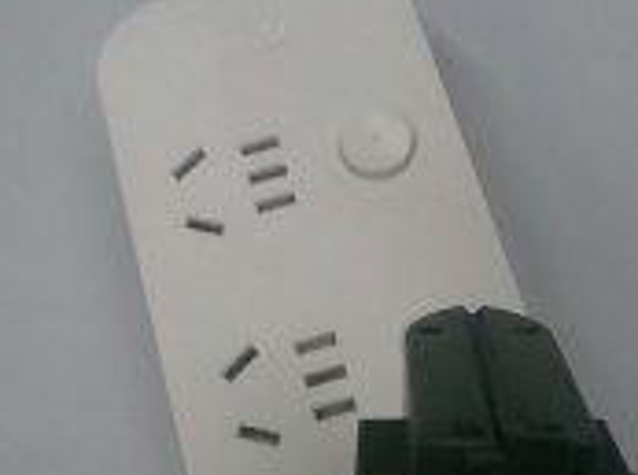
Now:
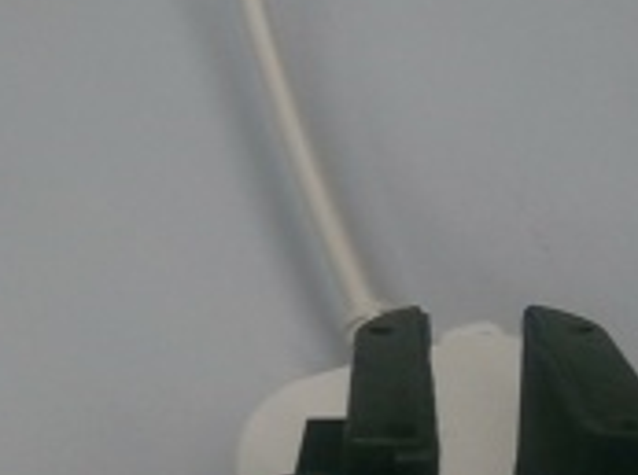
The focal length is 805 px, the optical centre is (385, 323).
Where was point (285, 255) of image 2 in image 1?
out of view
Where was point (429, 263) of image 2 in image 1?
out of view
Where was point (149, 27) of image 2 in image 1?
out of view
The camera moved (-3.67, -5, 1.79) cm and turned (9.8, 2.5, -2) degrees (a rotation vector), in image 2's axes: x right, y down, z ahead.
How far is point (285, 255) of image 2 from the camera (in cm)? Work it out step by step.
Same point in image 1: out of view, so can't triangulate
Depth: about 20.2 cm
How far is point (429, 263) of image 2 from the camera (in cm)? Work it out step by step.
Same point in image 1: out of view, so can't triangulate
Depth: about 20.2 cm
